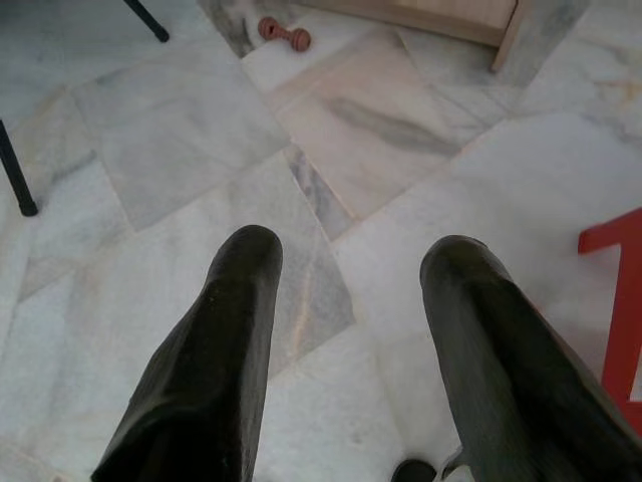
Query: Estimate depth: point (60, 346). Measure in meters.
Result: approx. 0.645 meters
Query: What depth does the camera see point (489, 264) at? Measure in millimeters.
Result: approx. 83 millimeters
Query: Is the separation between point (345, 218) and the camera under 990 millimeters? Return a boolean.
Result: true
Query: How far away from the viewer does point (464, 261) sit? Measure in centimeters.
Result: approx. 8.6 centimeters
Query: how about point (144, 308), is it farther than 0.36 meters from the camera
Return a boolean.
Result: true
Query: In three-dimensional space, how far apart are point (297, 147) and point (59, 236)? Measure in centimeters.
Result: approx. 45.2 centimeters
